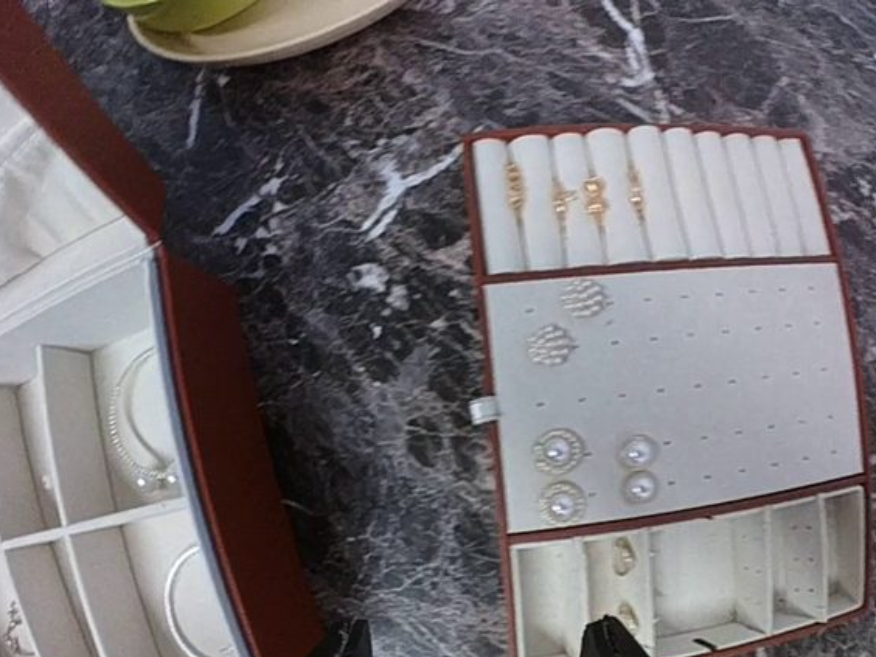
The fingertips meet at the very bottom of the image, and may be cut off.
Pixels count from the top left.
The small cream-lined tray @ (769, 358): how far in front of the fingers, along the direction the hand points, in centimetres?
Around 10.4 cm

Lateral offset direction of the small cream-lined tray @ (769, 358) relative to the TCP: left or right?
Right

